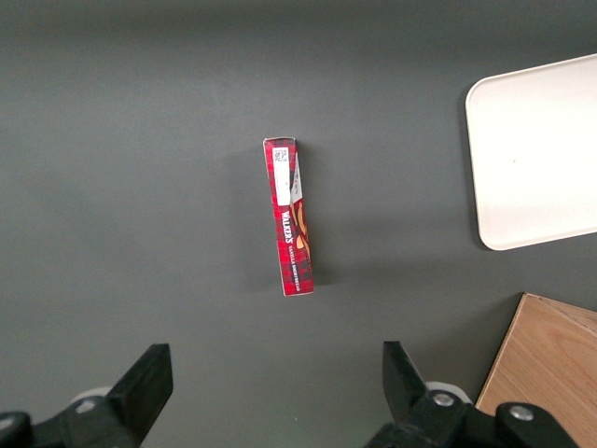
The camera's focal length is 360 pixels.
(1) Camera-to-box at (290, 216) range, in centimeters? Answer in a sentence.
Solution: From the viewpoint of this photo, the box at (290, 216) is 47cm away.
(2) Is pixel (286, 384) less than 36cm from the camera?
Solution: no
(3) How far is the box at (290, 216) from pixel (196, 394), in centimeters? Answer in a sentence.
Solution: The vector from the box at (290, 216) to pixel (196, 394) has a length of 40cm.
